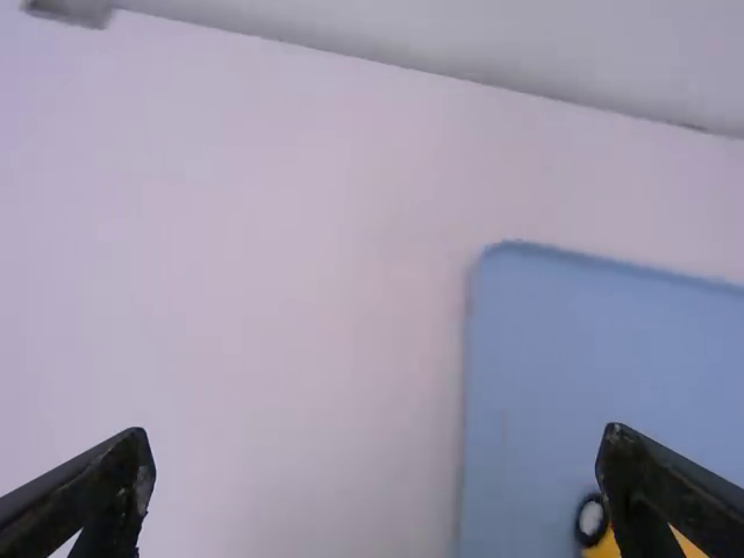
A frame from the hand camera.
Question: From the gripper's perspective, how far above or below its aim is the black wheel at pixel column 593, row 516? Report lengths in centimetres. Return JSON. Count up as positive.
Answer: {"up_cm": -14.3}

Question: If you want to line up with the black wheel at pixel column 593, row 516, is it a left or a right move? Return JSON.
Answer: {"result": "right"}

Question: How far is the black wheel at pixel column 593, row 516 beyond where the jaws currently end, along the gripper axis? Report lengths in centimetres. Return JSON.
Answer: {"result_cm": 9.2}

